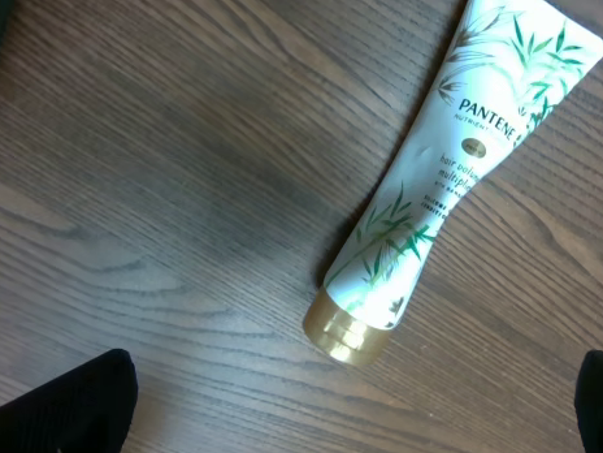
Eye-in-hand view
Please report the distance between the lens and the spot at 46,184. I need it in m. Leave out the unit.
0.254
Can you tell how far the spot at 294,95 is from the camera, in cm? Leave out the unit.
23.2
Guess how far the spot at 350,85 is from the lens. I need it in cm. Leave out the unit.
22.9
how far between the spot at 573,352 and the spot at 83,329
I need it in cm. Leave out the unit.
33.1
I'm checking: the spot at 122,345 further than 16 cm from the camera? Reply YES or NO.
YES
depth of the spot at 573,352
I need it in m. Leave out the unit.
0.278
